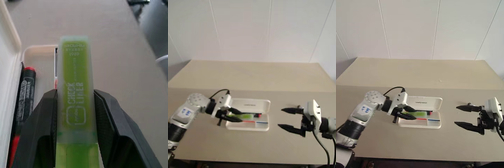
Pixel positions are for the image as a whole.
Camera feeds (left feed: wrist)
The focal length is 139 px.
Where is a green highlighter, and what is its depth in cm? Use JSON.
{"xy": [75, 101], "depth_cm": 8.4}
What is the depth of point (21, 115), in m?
0.16
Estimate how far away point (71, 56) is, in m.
0.10
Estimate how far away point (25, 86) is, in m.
0.18
